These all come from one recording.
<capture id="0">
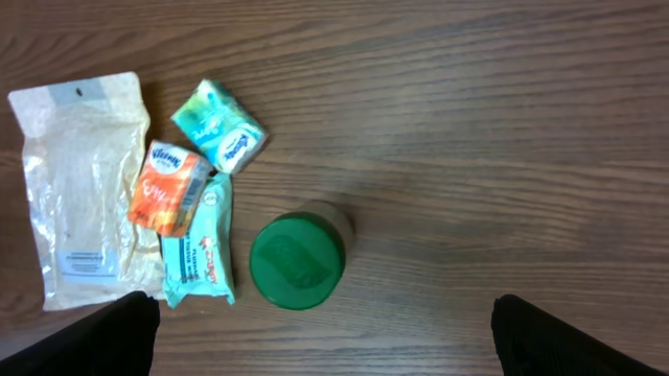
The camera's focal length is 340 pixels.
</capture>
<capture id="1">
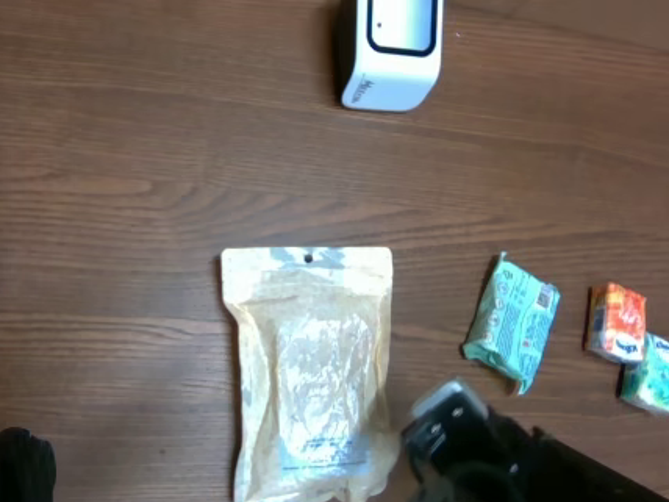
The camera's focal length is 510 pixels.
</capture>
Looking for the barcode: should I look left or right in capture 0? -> left
